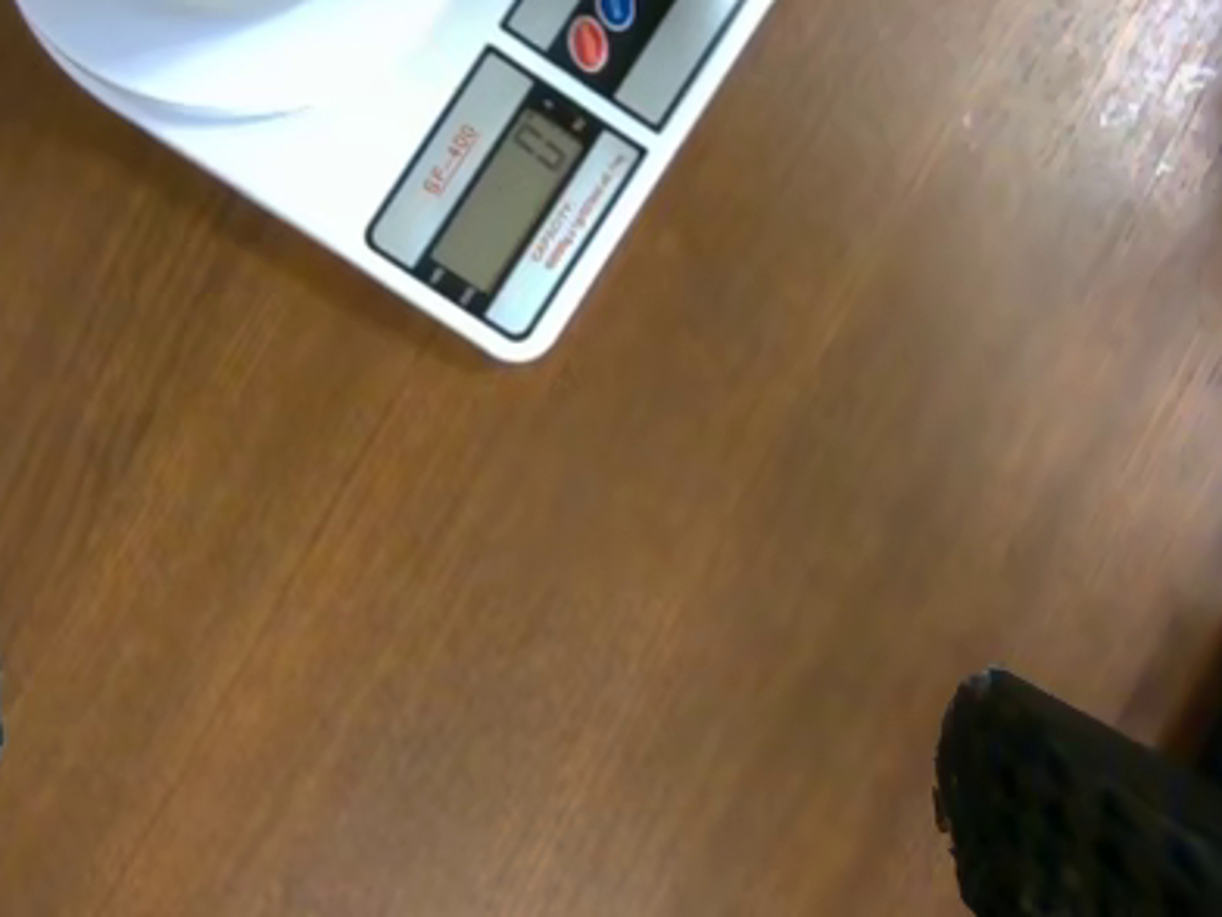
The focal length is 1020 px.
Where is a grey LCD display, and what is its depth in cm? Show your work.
Location: (515, 188)
Edge pixels: (458, 276), (557, 121)
Size in the image = √((557 − 458)² + (276 − 121)²) = 184 px
Real size ≈ 5.3 cm
Depth = focal length × real size / size in the image = 1020 × 5.3 / 184 = 29.4 cm
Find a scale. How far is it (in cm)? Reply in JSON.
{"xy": [444, 110], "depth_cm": 29.1}
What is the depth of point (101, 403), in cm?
31.1
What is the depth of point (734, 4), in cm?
29.6
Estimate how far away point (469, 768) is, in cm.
30.2
